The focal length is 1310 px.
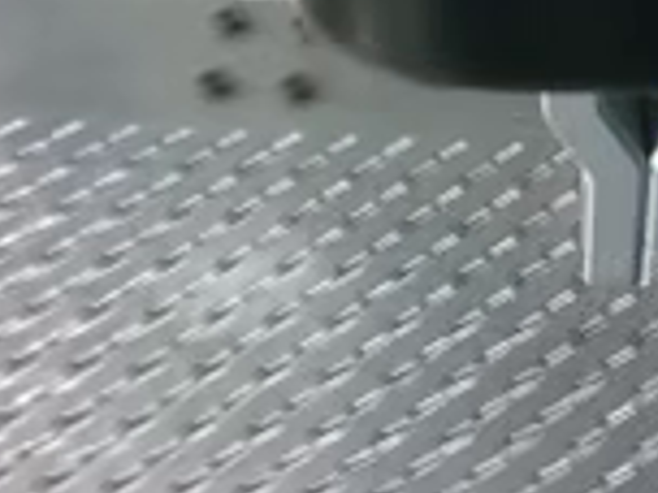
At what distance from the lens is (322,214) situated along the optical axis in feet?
1.511

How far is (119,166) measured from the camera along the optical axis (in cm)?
48.4

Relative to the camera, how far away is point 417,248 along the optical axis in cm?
44.7

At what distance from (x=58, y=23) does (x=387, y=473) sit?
227mm

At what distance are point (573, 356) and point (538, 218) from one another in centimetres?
5.4

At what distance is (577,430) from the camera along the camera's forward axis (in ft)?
1.328

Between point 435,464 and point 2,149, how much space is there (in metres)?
0.200

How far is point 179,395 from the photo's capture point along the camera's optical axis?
434 millimetres

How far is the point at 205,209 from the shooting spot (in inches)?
18.45

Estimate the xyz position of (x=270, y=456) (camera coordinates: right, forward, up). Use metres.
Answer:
(-0.017, 0.419, -0.065)

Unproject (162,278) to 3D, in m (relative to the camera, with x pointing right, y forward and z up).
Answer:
(-0.055, 0.457, -0.011)

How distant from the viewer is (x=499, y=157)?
0.462 m

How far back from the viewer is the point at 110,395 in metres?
0.439

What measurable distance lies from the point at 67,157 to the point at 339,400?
14.1 centimetres

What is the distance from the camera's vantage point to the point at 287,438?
1.380 feet

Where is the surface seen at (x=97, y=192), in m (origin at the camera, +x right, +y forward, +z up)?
(-0.080, 0.480, 0.019)

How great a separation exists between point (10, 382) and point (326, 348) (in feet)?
0.331

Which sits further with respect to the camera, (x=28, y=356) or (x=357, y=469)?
(x=28, y=356)
